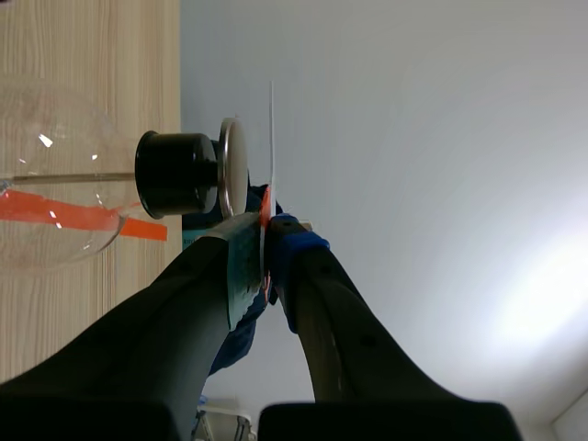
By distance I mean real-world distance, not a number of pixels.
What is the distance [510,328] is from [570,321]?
23.6 centimetres

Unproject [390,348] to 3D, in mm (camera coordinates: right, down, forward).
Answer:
(16, 24, 65)

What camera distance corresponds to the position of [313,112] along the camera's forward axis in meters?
0.984

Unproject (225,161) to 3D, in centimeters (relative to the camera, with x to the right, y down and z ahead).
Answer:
(-3.0, -2.3, 14.7)

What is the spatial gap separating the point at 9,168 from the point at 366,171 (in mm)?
946

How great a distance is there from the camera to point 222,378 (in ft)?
5.957

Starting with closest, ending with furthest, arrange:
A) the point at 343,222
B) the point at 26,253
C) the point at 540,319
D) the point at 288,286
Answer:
1. the point at 288,286
2. the point at 26,253
3. the point at 343,222
4. the point at 540,319

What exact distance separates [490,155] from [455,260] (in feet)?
1.363

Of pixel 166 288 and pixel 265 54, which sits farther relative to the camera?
pixel 265 54

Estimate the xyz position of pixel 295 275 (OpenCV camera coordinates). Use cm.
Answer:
(-0.1, 1.6, 10.2)

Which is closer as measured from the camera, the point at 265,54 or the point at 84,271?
the point at 84,271

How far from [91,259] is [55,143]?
10.0 centimetres

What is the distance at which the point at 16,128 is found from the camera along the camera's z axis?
0.229 m

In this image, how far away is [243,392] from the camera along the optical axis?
1.886 m

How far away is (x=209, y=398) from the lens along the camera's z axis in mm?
1924

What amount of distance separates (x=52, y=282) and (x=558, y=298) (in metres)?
1.676

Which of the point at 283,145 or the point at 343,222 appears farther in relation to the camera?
the point at 343,222

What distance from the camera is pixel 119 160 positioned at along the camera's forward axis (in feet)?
0.502

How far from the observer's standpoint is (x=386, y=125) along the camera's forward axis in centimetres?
100.2

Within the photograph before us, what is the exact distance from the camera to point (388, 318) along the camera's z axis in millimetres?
1515

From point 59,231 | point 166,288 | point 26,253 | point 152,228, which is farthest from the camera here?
point 152,228

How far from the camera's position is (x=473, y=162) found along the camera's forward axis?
1.057 meters

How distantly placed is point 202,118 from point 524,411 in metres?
2.340
